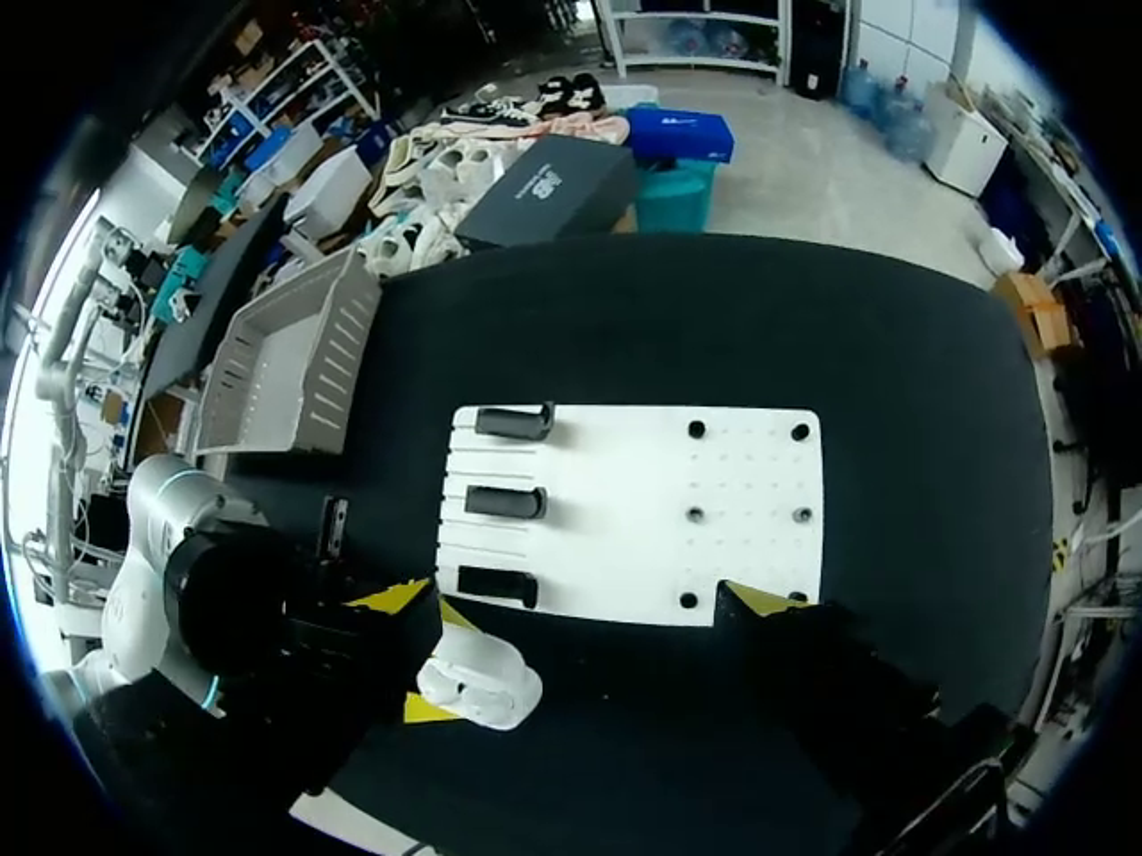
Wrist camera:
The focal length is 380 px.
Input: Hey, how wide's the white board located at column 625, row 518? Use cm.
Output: That'd be about 16.1 centimeters.
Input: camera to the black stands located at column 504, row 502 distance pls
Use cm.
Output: The black stands located at column 504, row 502 sits about 25.9 centimeters away.
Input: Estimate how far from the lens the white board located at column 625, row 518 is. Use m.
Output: I'd estimate 0.264 meters.
